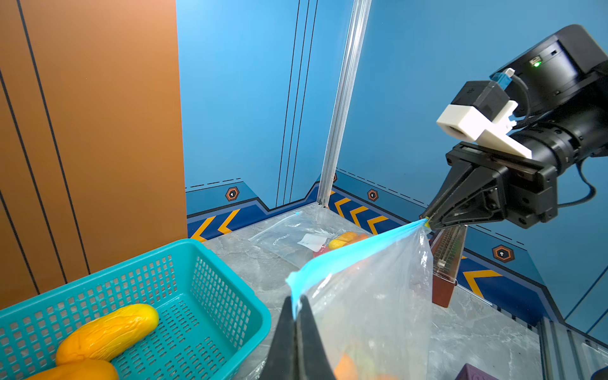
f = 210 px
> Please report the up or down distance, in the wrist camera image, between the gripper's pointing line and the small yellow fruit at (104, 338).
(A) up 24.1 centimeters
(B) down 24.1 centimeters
(B)
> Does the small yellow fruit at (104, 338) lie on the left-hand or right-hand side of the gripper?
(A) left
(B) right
(A)
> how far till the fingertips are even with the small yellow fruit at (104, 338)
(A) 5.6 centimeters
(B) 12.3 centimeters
(B)
